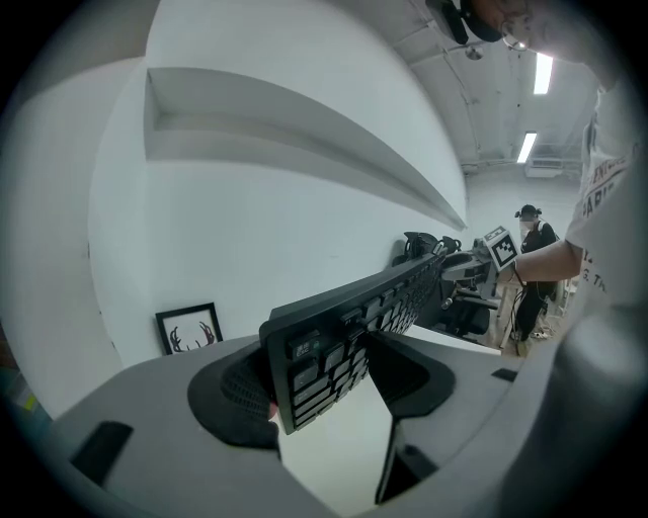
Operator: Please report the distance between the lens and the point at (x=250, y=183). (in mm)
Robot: 375 millimeters
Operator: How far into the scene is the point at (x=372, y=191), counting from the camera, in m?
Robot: 0.706 meters
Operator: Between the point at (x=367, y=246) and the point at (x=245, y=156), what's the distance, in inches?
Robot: 23.4 inches
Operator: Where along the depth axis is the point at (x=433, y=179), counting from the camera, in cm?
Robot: 88.1 centimeters
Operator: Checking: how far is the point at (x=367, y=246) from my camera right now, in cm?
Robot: 70.3 centimeters
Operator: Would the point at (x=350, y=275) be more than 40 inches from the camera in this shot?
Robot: no
